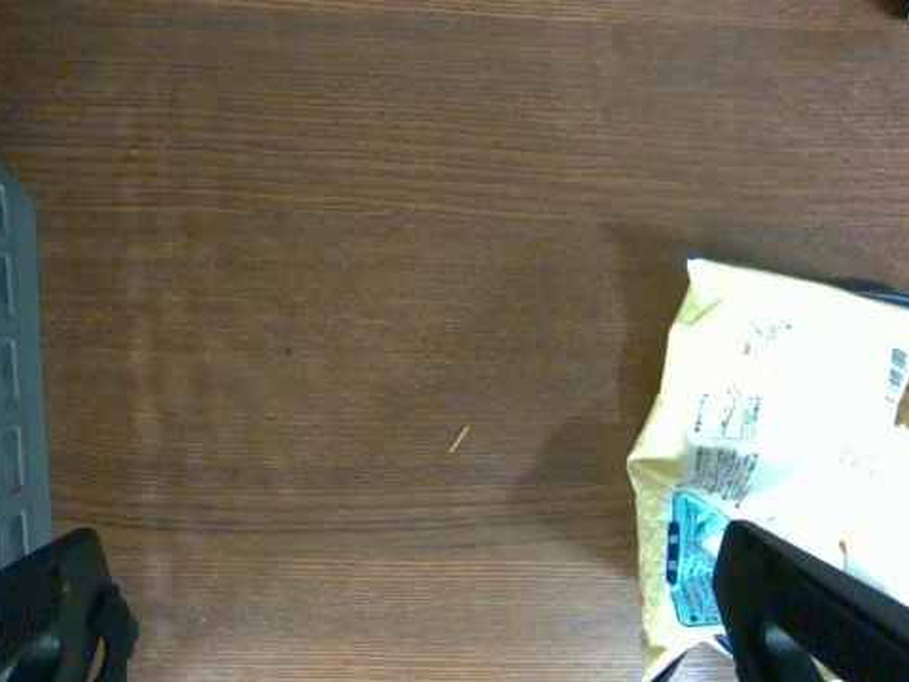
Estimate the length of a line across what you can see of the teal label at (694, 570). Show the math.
Real span ~ 5.3 cm
Edge pixels: (690, 626), (700, 499)
Span in pixels = sqrt((700 - 690)**2 + (626 - 499)**2) = 127 px
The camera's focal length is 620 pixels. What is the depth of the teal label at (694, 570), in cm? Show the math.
Depth = focal length * real span / span in pixels = 620 * 5.3 / 127 = 25.9 cm
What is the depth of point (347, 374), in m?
0.317
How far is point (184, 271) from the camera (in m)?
0.316
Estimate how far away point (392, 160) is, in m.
0.319
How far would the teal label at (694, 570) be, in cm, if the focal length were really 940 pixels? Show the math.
Depth = focal length * real span / span in pixels = 940 * 5.3 / 127 = 39.2 cm
